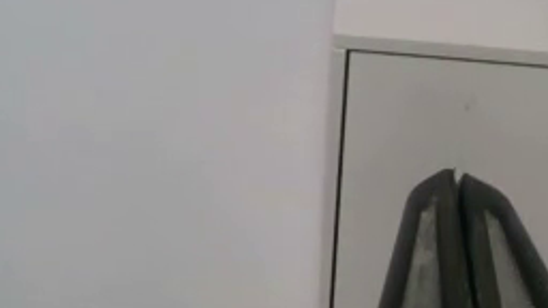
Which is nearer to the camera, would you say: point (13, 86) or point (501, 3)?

Point (501, 3)

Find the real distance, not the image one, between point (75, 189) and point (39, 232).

0.104 m

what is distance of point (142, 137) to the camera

0.966 m

